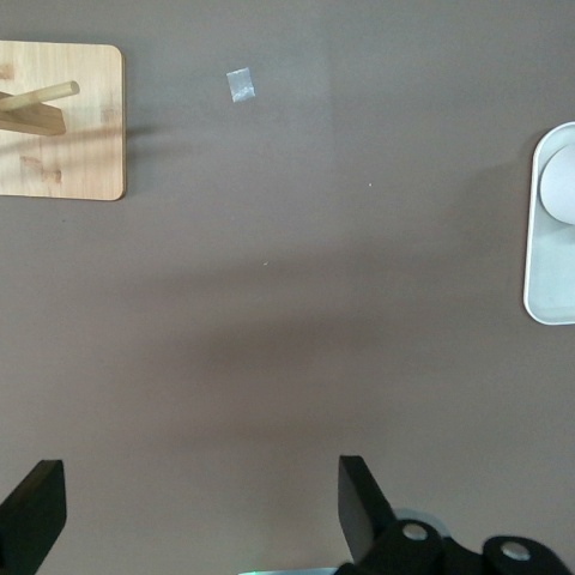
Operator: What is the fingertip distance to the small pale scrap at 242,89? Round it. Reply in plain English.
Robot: Straight-line range from the fingertips to the small pale scrap at 242,89: 43 cm.
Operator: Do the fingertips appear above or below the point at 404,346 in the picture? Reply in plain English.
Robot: The fingertips appear below the point at 404,346 in the picture.
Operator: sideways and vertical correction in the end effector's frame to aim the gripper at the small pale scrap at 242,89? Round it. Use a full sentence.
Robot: Move the gripper 2 cm to the right and 25 cm up.
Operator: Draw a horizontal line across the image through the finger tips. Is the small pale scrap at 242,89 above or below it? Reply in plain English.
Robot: The small pale scrap at 242,89 appears above the finger tips in the image.
